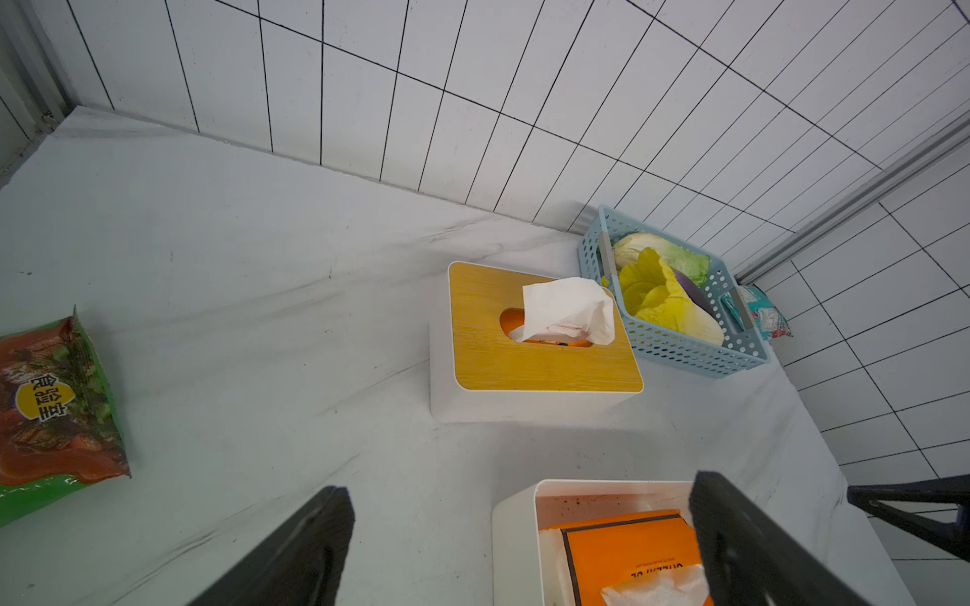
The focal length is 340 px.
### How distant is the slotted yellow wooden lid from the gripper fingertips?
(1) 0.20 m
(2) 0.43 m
(1) 0.20 m

